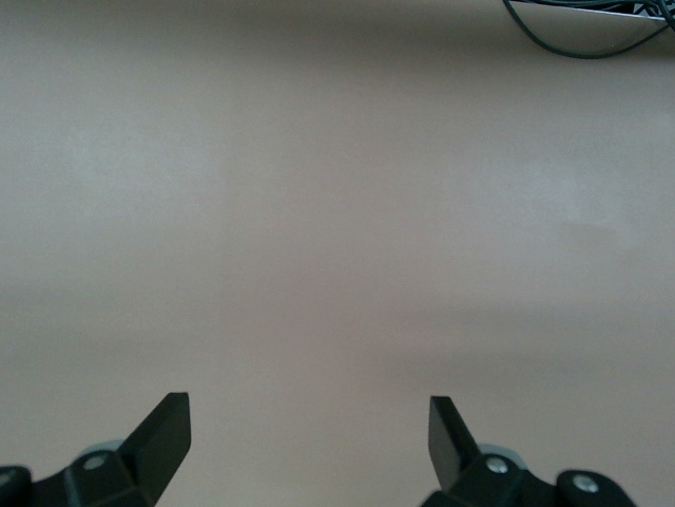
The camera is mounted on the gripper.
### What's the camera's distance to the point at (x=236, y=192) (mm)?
Roughly 541 mm.

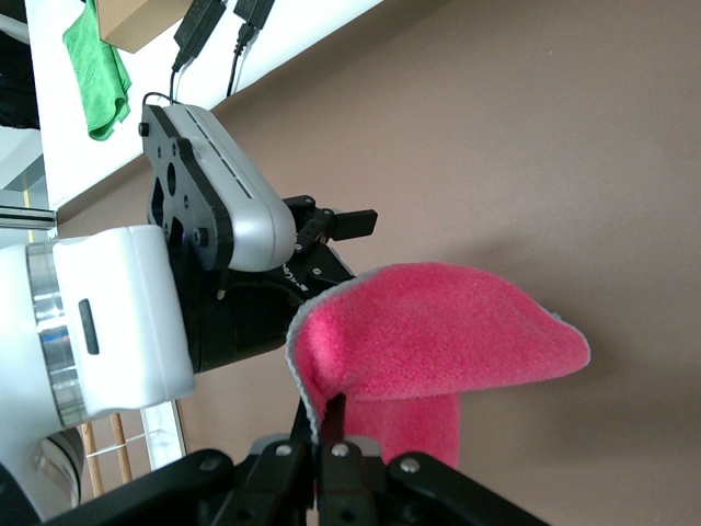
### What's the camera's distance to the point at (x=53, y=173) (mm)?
Roughly 1119 mm.

